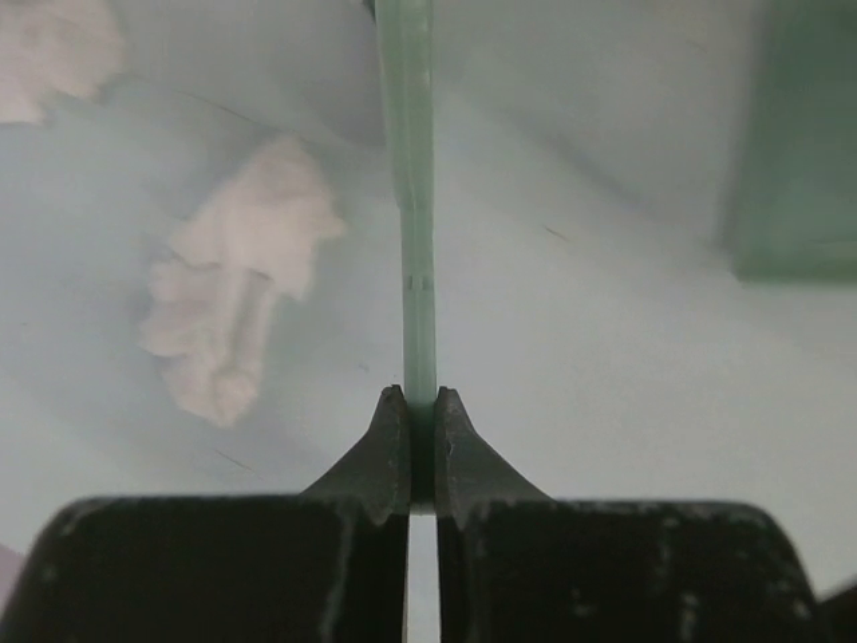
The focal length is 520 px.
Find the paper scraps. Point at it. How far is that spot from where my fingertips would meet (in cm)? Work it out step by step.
Where the fingertips would meet: pixel (426, 388), depth: about 14.9 cm
Paper scraps: pixel (235, 302), depth: about 25.0 cm
Ahead = object depth - fingertip depth = 25.0 - 14.9 = 10.1 cm
Right of the fingertips: about -9.3 cm
Down from the fingertips: about -2.9 cm
Straight-line distance = sqrt(ahead^2 + right^2 + down^2) = sqrt(10.1^2 + (-9.3)^2 + (-2.9)^2) = 14.0 cm
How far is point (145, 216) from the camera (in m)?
0.25
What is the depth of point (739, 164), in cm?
18.8
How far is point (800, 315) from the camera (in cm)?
20.9
